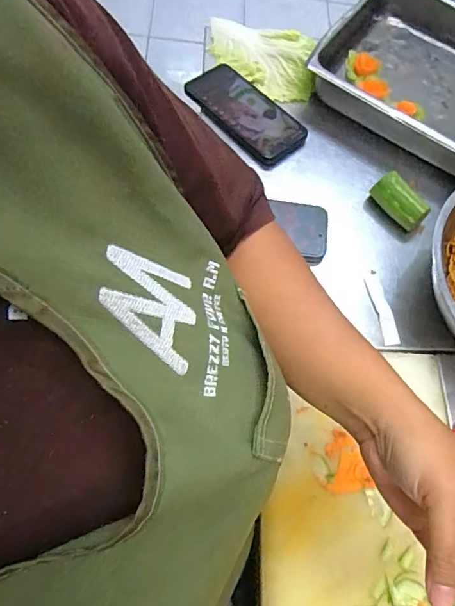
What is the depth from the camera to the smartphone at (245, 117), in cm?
58.3
